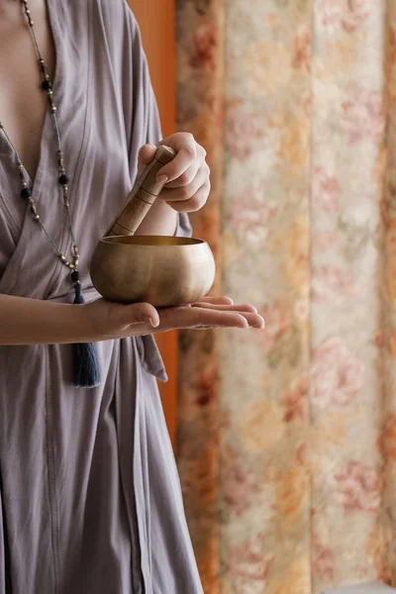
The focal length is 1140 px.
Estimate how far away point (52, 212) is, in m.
1.217
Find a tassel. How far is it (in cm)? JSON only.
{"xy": [85, 355], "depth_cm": 121.3}
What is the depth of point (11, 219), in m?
1.186
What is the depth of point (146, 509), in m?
1.280
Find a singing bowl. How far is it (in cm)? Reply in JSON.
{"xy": [152, 269], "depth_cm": 106.4}
